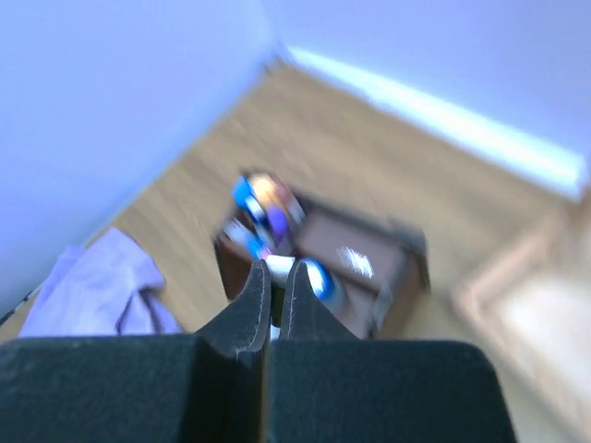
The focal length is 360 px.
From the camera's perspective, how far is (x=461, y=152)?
47.2cm

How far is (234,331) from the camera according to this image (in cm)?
8.0

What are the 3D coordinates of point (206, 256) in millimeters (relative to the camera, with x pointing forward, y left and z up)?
(529, 134, -48)

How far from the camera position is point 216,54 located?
66.3 centimetres

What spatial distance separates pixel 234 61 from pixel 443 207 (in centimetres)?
49.0

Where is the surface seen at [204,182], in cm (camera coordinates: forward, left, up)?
(59.9, 15.4, 6.8)

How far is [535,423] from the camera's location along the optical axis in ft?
1.064

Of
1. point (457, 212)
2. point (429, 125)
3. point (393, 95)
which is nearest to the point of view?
point (457, 212)

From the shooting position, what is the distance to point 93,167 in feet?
2.012

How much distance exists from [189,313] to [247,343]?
1.492 feet

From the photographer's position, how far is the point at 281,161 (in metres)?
0.564

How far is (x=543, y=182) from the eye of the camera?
0.421 metres

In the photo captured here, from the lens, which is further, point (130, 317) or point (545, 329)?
point (130, 317)

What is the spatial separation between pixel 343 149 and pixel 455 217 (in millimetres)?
191

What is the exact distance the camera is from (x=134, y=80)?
0.586 m

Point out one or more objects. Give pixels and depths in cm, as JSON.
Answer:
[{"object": "pen", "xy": [276, 270], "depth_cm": 13.2}, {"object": "organiser", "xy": [379, 268], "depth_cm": 30.0}]

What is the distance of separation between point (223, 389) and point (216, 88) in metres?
0.724

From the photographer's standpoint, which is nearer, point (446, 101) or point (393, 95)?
point (446, 101)
